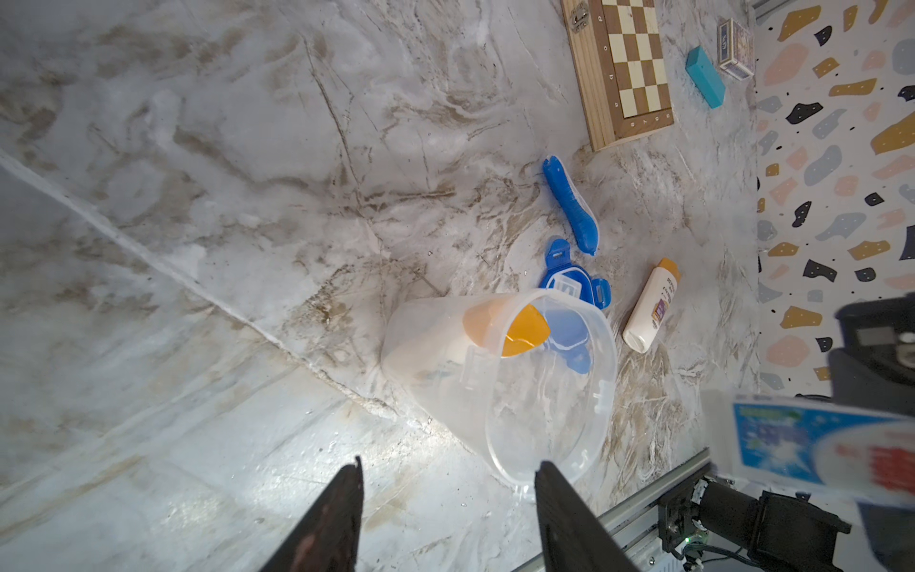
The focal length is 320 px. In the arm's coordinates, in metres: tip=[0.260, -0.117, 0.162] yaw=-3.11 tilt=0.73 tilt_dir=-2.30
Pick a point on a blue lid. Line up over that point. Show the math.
Blue lid: pixel (570, 281)
Where the gripper would land: (339, 382)
Offset right in the picture ≈ 0.229 m
Offset up in the picture ≈ 0.073 m
Picture right, in the arm's axes = (cos(yaw), sin(yaw)) = (cos(-3.11), sin(-3.11)) = (-1.000, -0.032)
Picture up, in the arm's axes = (-sin(yaw), cos(yaw)) = (0.032, -1.000)
Move = offset right * picture right + offset up * picture up = 0.229 * (-1.000, -0.032) + 0.073 * (0.032, -1.000) = (-0.227, -0.080) m
Target = tip + move = (0.260, -0.117) + (-0.227, -0.080) = (0.033, -0.197) m
Distance to move = sqrt((-0.227)^2 + (-0.080)^2) = 0.241 m
Already lined up (within 0.02 m)? 0.241 >= 0.02, so no
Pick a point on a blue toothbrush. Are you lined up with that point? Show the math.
Blue toothbrush: pixel (570, 206)
Where the gripper would land: (339, 382)
Offset right in the picture ≈ 0.220 m
Offset up in the picture ≈ 0.144 m
Picture right, in the arm's axes = (cos(yaw), sin(yaw)) = (cos(-3.11), sin(-3.11)) = (-1.000, -0.032)
Picture up, in the arm's axes = (-sin(yaw), cos(yaw)) = (0.032, -1.000)
Move = offset right * picture right + offset up * picture up = 0.220 * (-1.000, -0.032) + 0.144 * (0.032, -1.000) = (-0.215, -0.151) m
Target = tip + move = (0.260, -0.117) + (-0.215, -0.151) = (0.045, -0.268) m
Distance to move = sqrt((-0.215)^2 + (-0.151)^2) = 0.263 m
Lined up (within 0.02 m)? 0.263 >= 0.02, so no
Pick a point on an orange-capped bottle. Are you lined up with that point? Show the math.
Orange-capped bottle: pixel (652, 307)
Where the gripper would land: (339, 382)
Offset right in the picture ≈ 0.356 m
Offset up in the picture ≈ 0.048 m
Picture right, in the arm's axes = (cos(yaw), sin(yaw)) = (cos(-3.11), sin(-3.11)) = (-1.000, -0.032)
Picture up, in the arm's axes = (-sin(yaw), cos(yaw)) = (0.032, -1.000)
Move = offset right * picture right + offset up * picture up = 0.356 * (-1.000, -0.032) + 0.048 * (0.032, -1.000) = (-0.354, -0.059) m
Target = tip + move = (0.260, -0.117) + (-0.354, -0.059) = (-0.094, -0.176) m
Distance to move = sqrt((-0.354)^2 + (-0.059)^2) = 0.359 m
Lined up (within 0.02 m)? 0.359 >= 0.02, so no
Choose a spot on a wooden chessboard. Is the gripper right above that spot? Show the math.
Wooden chessboard: pixel (623, 69)
Where the gripper would land: (339, 382)
Offset right in the picture ≈ 0.276 m
Offset up in the picture ≈ 0.282 m
Picture right, in the arm's axes = (cos(yaw), sin(yaw)) = (cos(-3.11), sin(-3.11)) = (-1.000, -0.032)
Picture up, in the arm's axes = (-sin(yaw), cos(yaw)) = (0.032, -1.000)
Move = offset right * picture right + offset up * picture up = 0.276 * (-1.000, -0.032) + 0.282 * (0.032, -1.000) = (-0.267, -0.291) m
Target = tip + move = (0.260, -0.117) + (-0.267, -0.291) = (-0.007, -0.408) m
Distance to move = sqrt((-0.267)^2 + (-0.291)^2) = 0.395 m
Lined up (within 0.02 m)? 0.395 >= 0.02, so no
